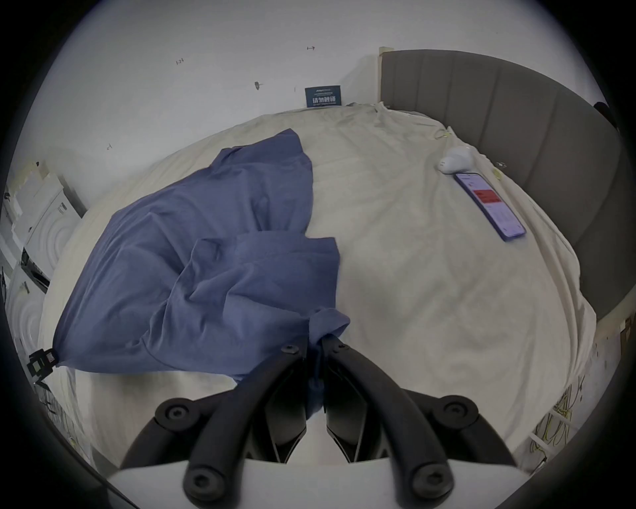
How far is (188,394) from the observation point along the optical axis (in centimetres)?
12.7

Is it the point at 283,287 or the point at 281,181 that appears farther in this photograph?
the point at 281,181

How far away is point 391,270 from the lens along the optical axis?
19.0 cm

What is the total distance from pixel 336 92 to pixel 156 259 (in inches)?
40.14

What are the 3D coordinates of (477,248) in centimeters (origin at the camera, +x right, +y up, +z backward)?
(21.1, 0.9, -19.1)

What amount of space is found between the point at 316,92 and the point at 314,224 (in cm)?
89.2

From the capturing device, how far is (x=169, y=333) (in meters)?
0.138

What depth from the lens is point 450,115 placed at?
343 millimetres

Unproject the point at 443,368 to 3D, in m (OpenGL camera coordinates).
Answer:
(0.115, -0.104, -0.127)

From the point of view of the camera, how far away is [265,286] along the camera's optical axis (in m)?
0.161

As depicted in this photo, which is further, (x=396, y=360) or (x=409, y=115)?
(x=409, y=115)

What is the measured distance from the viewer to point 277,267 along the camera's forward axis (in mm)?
172

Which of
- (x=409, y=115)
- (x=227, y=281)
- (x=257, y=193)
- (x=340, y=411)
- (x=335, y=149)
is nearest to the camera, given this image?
(x=340, y=411)

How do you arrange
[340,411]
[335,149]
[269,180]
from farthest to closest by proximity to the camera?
1. [335,149]
2. [269,180]
3. [340,411]

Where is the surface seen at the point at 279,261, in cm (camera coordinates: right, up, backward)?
(-3.7, -0.7, -17.6)

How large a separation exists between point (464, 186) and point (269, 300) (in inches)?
14.18

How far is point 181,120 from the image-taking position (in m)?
0.625

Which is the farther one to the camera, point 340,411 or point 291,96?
point 291,96

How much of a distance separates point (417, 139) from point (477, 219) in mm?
285

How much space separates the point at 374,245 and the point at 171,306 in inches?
9.16

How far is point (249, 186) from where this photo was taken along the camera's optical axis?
26.3 centimetres

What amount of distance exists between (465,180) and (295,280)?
35.5cm

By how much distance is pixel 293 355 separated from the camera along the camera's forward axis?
7.9 cm
